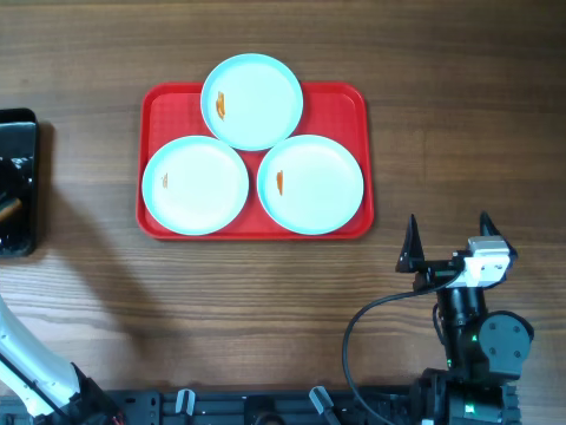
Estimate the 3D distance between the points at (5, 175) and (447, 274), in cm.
66.8
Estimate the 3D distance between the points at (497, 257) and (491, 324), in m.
0.144
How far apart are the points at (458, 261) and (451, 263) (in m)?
0.010
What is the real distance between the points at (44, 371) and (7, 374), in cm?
4.2
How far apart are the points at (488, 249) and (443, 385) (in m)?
0.208
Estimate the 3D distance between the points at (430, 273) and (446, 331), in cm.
7.6
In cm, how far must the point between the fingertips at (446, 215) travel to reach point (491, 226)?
5.8
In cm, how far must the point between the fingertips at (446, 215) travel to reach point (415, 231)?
6.2
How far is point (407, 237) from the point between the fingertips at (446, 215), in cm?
6.3
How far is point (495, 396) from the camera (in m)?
0.641
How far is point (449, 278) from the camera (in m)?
0.682
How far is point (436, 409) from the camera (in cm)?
64.1
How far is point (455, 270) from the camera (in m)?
0.684
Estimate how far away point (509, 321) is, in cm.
59.6
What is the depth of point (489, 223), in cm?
72.6
